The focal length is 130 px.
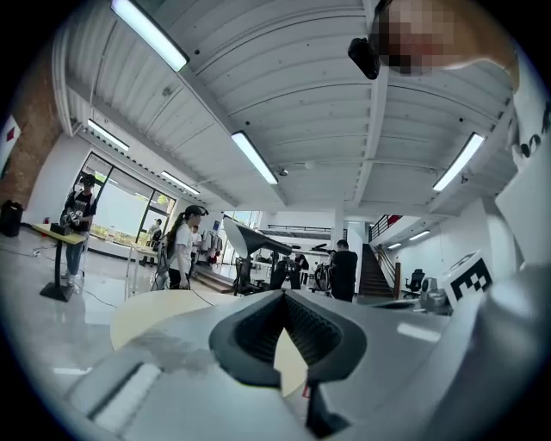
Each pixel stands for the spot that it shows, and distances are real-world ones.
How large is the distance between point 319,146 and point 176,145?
2.320 m

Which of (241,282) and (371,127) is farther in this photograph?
(241,282)

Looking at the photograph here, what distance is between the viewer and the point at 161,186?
9.336 ft

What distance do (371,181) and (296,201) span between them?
163.4 cm

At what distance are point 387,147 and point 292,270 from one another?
209.9cm

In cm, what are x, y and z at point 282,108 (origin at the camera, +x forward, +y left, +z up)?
(109.2, -5.0, 120.1)

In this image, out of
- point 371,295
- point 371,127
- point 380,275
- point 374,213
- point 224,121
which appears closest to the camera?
point 371,127

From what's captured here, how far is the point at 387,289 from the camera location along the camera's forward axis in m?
3.076

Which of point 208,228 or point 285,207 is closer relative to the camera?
point 285,207

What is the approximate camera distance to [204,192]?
10.444ft

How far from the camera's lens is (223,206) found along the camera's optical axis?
3747mm

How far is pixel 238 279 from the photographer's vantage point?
1864 mm

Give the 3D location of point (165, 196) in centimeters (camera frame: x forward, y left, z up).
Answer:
(303.7, 324.7, 76.4)

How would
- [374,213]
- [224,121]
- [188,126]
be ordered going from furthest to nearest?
[374,213] → [188,126] → [224,121]

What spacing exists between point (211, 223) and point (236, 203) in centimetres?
136.6

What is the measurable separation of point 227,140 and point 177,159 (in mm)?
1323

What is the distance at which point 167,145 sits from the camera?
166.9 cm

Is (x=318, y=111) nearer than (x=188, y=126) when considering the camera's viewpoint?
Yes

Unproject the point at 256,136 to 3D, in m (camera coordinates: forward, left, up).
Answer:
(1.495, 0.284, 1.130)

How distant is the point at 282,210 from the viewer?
10.245 ft

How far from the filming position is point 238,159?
6.474 ft

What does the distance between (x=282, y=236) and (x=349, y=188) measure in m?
1.669

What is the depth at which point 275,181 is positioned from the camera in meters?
1.934
